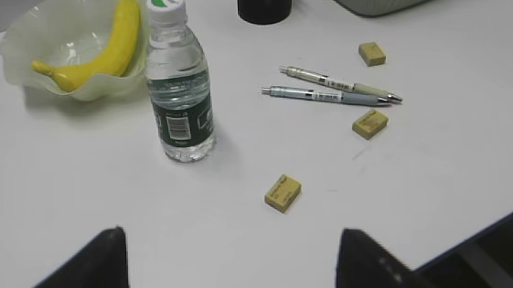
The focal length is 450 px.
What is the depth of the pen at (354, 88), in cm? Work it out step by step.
True size ≈ 14.4 cm
Edge pixels: (280, 69), (402, 100)
Size in the image = √((402 - 280)² + (100 - 69)²) = 126 px
Distance from the camera = focal length · true size / size in the image = 450 · 14.4 / 126 = 51.4 cm
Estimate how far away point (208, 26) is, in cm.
63.5
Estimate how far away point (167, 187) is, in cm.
44.4
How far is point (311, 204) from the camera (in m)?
0.421
